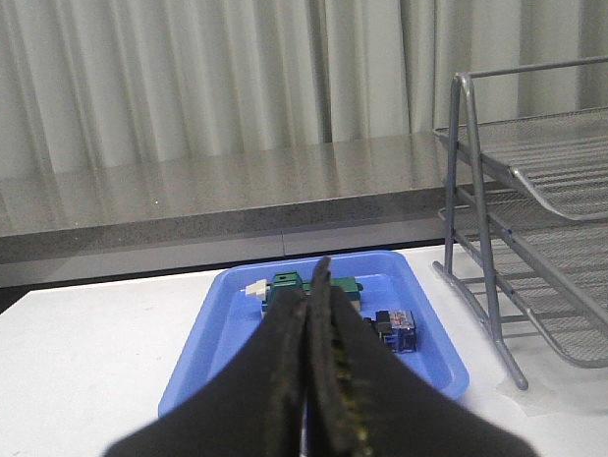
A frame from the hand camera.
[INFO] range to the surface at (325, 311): 0.098 m.
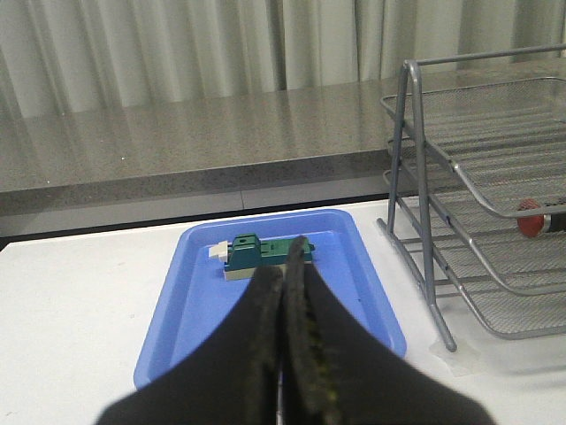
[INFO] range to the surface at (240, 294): 0.549 m.
